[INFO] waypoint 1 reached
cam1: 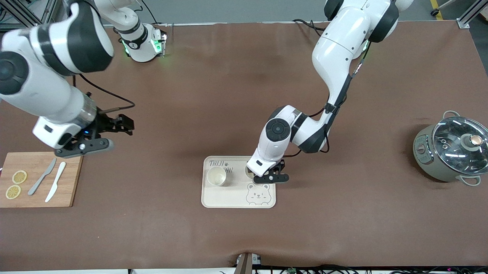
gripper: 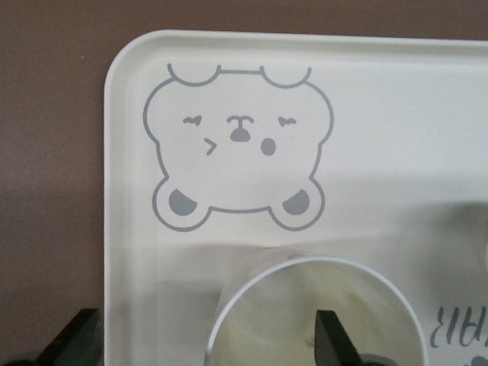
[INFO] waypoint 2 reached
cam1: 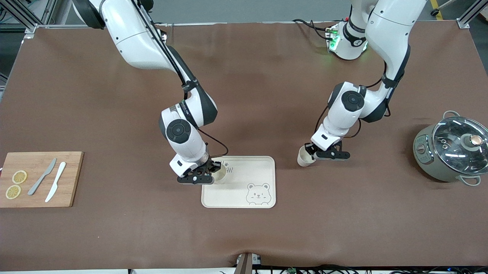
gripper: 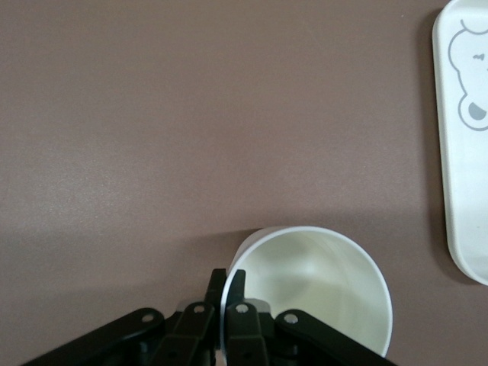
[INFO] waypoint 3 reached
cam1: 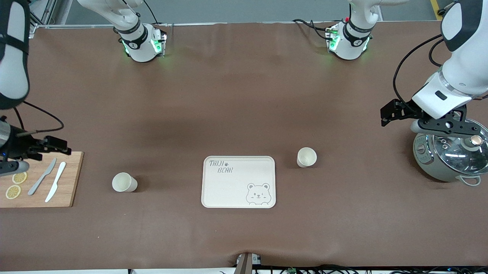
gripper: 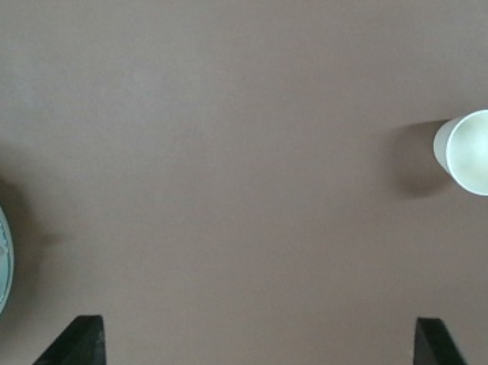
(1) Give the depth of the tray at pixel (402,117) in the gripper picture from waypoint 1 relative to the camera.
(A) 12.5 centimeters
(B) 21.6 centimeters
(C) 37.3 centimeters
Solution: B
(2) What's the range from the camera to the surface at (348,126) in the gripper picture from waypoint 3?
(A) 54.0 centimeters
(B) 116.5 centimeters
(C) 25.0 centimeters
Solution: A
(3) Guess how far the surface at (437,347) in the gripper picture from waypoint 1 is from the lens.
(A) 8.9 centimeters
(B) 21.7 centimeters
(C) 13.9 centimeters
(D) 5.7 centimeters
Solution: B
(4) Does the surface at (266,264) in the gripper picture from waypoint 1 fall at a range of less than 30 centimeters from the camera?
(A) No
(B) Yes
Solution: B
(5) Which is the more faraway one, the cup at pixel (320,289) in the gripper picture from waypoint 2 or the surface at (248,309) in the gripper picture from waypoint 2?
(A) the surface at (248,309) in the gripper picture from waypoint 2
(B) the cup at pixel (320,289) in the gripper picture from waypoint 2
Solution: B
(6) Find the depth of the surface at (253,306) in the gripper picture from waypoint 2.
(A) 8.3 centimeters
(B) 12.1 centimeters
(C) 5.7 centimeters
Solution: B
